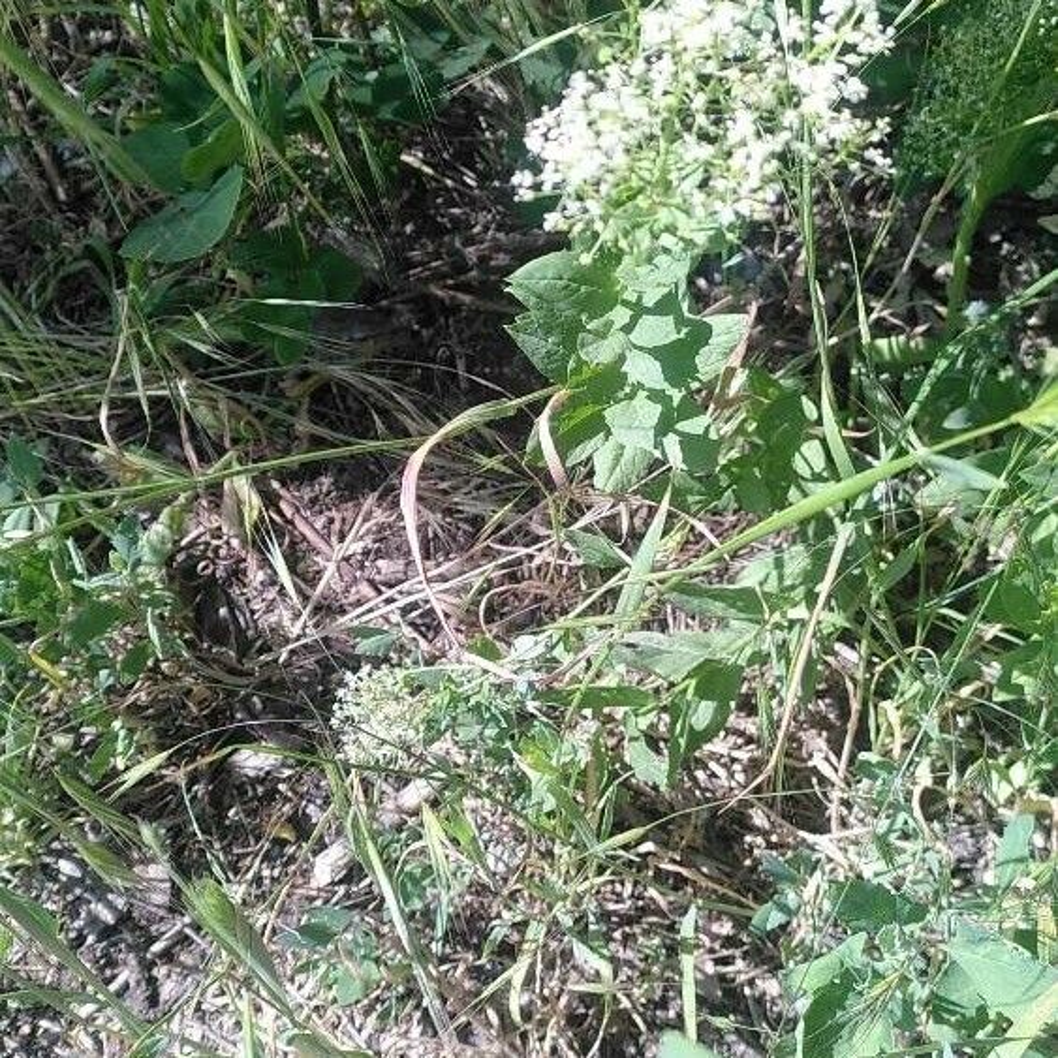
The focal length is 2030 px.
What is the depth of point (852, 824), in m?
0.80
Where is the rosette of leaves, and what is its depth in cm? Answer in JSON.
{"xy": [622, 361], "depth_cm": 70.9}
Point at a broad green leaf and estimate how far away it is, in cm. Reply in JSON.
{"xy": [681, 651], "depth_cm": 76.3}
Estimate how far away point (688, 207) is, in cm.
67.3
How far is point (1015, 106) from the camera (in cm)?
74.7
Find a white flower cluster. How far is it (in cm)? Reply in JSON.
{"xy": [380, 716], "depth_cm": 76.4}
